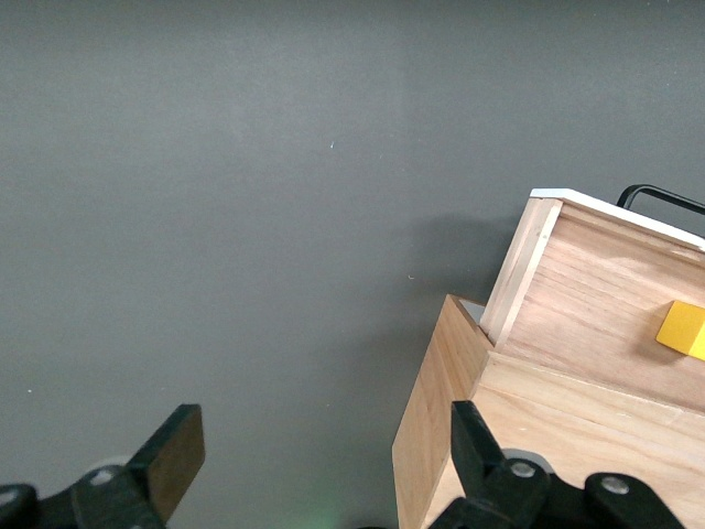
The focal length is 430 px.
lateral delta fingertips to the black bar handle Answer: right: 11.9 inches
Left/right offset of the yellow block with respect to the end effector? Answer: right: 13.5 inches
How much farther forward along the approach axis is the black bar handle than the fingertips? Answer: 10.5 inches
